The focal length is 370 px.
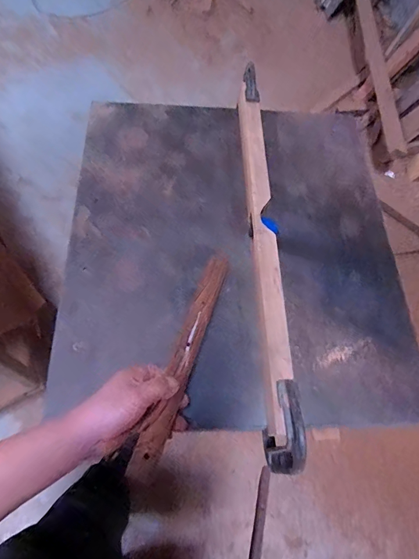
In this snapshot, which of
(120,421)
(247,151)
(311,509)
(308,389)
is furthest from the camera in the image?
(311,509)

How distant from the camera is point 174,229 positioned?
66.5cm

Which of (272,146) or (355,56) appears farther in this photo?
(355,56)

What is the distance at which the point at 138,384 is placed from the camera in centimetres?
41.9

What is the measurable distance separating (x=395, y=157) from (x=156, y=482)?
167.1 centimetres

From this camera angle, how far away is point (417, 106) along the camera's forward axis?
68.54 inches

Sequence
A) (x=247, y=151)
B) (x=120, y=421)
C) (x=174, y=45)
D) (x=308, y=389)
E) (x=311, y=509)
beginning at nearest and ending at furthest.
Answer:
(x=120, y=421) → (x=308, y=389) → (x=247, y=151) → (x=311, y=509) → (x=174, y=45)

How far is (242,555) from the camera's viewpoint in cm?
107.8

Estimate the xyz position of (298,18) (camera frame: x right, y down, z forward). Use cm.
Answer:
(53.2, -154.9, 222.3)

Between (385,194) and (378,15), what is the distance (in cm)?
109.9

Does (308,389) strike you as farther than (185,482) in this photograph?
No

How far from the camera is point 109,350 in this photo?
54.2cm

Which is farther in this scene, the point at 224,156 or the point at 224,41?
the point at 224,41

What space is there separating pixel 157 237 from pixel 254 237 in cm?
17.1

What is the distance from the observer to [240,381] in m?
0.553

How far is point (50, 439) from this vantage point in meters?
0.361

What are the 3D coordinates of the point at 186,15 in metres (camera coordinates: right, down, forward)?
(-0.127, -1.473, 2.090)

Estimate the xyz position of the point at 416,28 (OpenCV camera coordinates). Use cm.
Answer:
(92.8, -112.5, 168.0)

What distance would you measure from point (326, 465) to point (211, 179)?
101.2 centimetres

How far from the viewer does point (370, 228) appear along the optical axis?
27.46 inches

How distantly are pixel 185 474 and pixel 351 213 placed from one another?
95.0 cm

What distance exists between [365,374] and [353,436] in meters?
0.826

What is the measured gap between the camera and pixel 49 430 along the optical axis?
36.5cm
